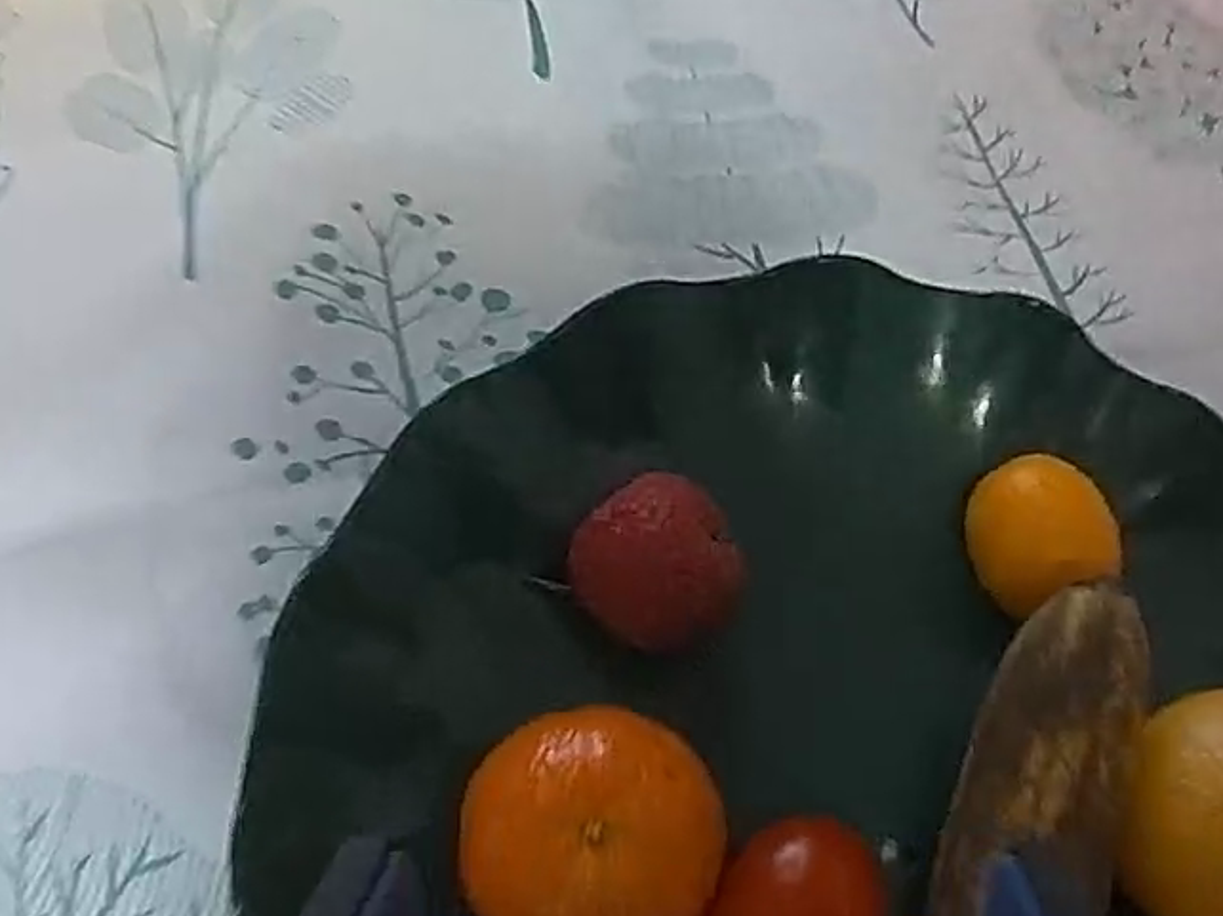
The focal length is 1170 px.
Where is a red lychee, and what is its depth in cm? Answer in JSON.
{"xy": [658, 562], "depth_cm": 21.2}
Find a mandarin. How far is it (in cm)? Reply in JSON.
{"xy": [591, 838], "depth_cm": 18.4}
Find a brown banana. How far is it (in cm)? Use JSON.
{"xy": [1029, 806], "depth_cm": 19.4}
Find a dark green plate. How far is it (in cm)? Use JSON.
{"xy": [886, 368], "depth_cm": 24.6}
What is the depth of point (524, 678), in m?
0.22
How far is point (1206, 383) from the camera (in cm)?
28.5
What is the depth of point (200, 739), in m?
0.22
